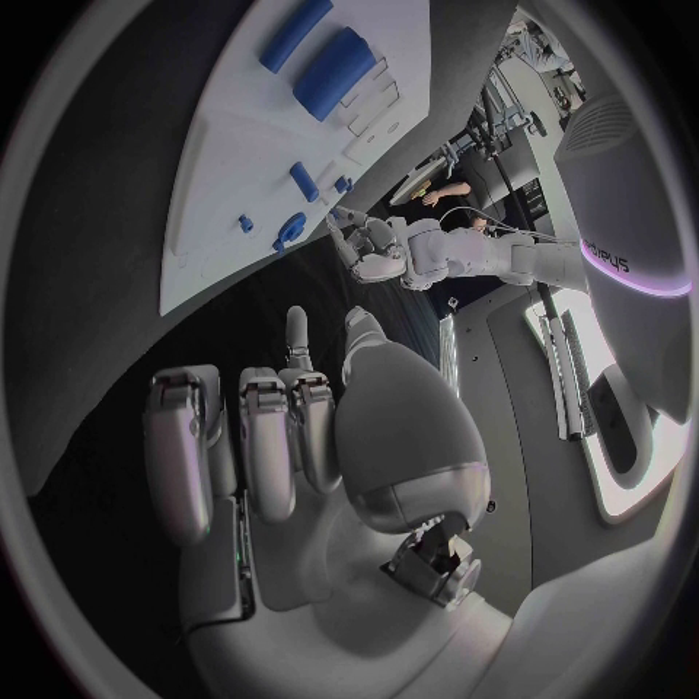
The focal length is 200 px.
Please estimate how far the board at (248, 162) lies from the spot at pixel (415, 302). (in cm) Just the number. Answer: 225.6
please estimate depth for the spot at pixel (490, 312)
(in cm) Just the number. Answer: 213.1
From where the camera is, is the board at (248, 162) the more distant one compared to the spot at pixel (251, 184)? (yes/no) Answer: no
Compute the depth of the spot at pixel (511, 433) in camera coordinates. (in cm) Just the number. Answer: 112.2
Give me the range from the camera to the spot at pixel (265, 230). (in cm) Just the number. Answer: 26.5
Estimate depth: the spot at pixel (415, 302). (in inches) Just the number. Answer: 85.0
